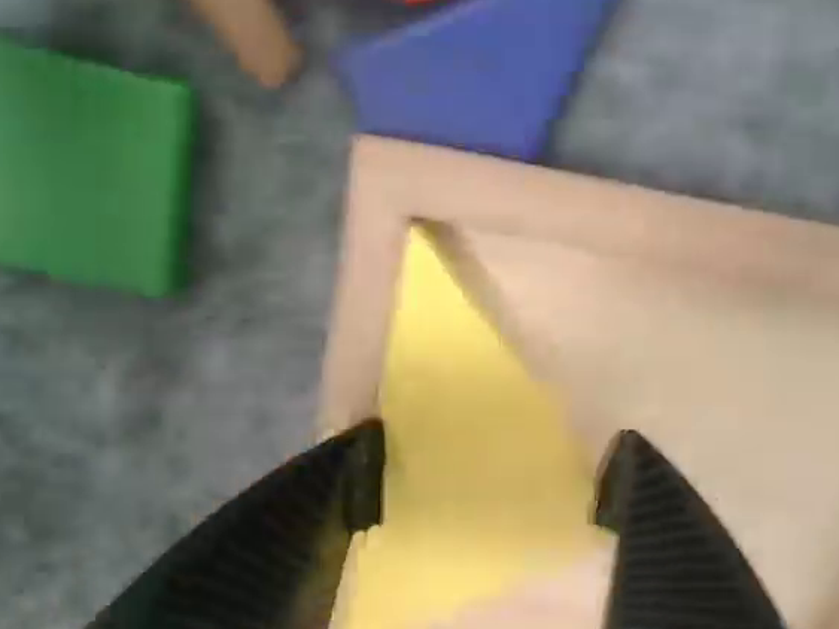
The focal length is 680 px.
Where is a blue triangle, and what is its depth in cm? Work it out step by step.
Pixel: (476, 76)
Edge pixels: (339, 68), (580, 68)
Apparent span = 580 − 339 = 241 px
True span ≈ 4.1 cm
Depth = focal length × true span ÷ apparent span = 680 × 4.1 ÷ 241 = 11.6 cm
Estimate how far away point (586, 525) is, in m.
0.142
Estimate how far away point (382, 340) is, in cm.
13.0
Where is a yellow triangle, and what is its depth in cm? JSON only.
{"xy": [489, 486], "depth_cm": 13.9}
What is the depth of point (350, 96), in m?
0.118
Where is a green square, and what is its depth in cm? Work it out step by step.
Pixel: (72, 148)
Edge pixels: (48, 275), (84, 63)
Apparent span = √((84 − 48)² + (275 − 63)²) = 215 px
True span ≈ 3.8 cm
Depth = focal length × true span ÷ apparent span = 680 × 3.8 ÷ 215 = 12.0 cm
